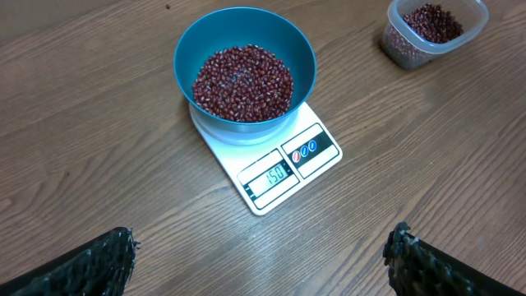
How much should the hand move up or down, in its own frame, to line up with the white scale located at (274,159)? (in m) Down 0.098 meters
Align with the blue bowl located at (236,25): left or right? Left
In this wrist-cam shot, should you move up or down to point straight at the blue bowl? Up
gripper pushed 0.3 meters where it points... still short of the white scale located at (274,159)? No
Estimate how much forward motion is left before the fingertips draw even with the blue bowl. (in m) Around 0.320 meters
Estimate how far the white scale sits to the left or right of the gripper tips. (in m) Right 0.015 meters
